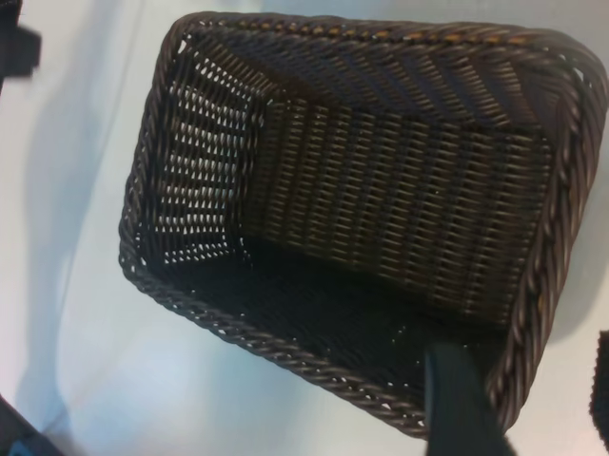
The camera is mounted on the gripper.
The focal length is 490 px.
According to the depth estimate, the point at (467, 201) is 33.1 centimetres from the camera.
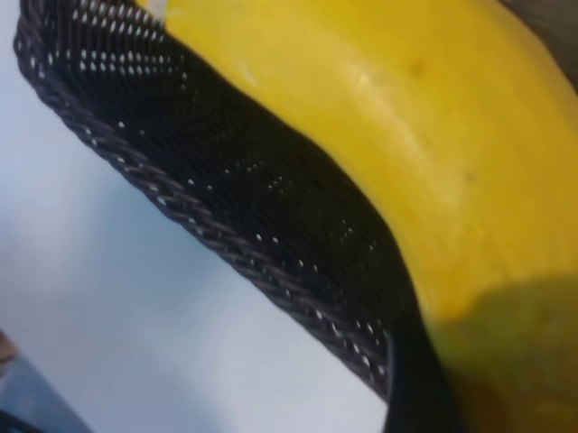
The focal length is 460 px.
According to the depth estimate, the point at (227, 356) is 31.3 centimetres from the camera.
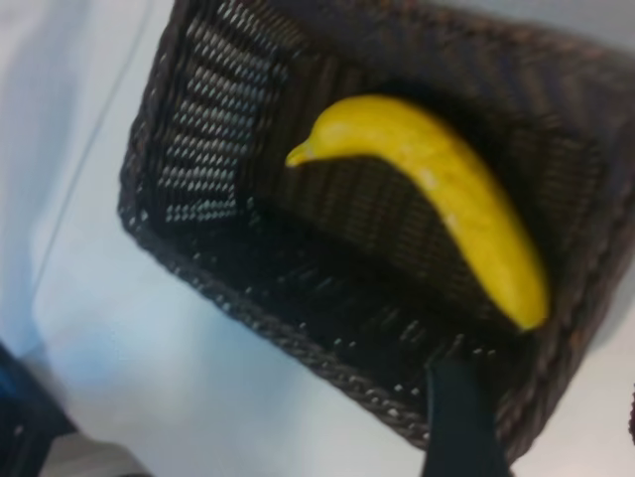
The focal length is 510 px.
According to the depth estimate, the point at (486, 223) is 28.2 centimetres from the camera.
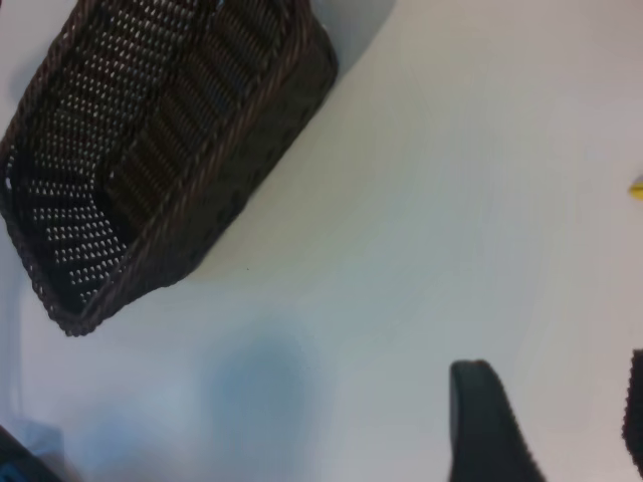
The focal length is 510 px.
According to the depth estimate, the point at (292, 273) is 39.8 centimetres from the camera.
